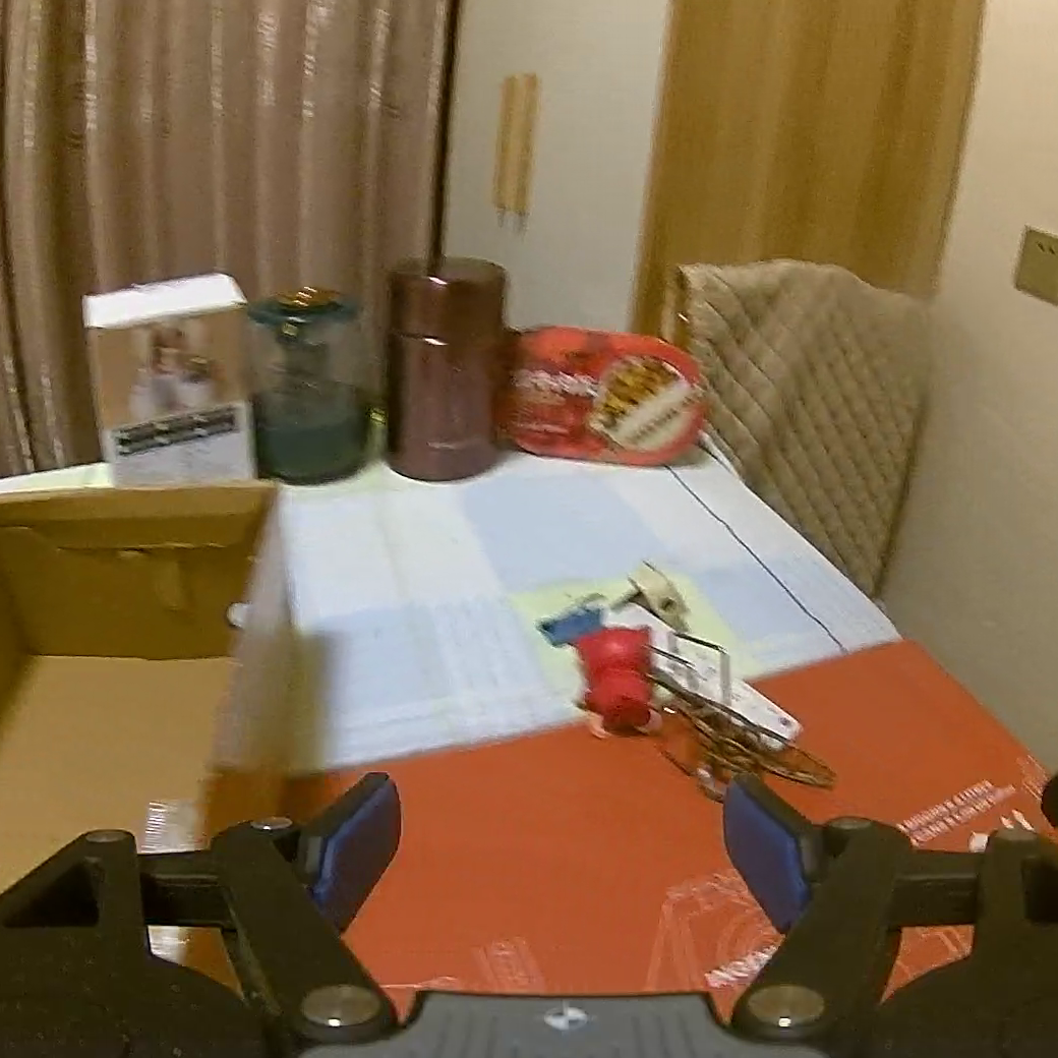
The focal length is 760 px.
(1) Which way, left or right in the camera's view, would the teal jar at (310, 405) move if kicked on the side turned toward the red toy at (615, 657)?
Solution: left
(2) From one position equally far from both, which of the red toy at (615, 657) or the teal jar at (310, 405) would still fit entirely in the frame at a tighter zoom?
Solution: the red toy
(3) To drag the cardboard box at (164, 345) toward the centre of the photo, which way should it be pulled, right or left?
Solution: right
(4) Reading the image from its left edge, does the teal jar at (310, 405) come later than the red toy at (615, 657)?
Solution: no
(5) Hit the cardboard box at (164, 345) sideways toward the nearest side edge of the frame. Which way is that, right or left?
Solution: left
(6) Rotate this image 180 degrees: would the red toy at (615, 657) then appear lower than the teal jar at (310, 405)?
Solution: no
